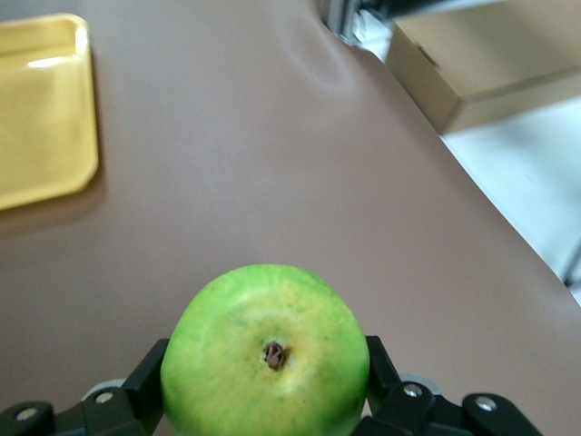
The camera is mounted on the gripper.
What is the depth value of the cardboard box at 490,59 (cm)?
43.7 centimeters
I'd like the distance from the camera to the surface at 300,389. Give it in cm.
10.5 centimeters
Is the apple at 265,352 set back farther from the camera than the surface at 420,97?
No
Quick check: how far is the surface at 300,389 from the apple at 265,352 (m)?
0.015 meters
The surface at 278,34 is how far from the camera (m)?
0.547 meters
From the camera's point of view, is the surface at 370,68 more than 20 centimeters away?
Yes
